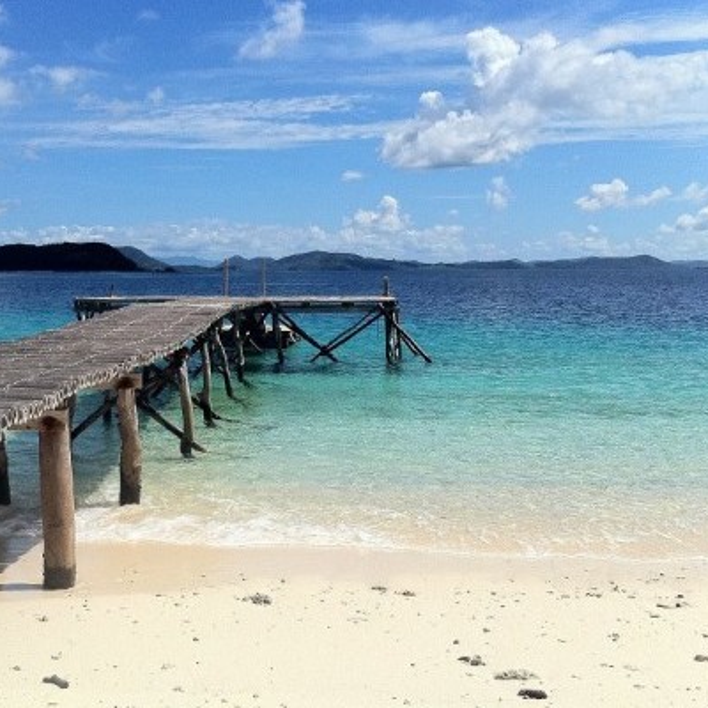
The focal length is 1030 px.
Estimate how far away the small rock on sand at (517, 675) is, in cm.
741.8
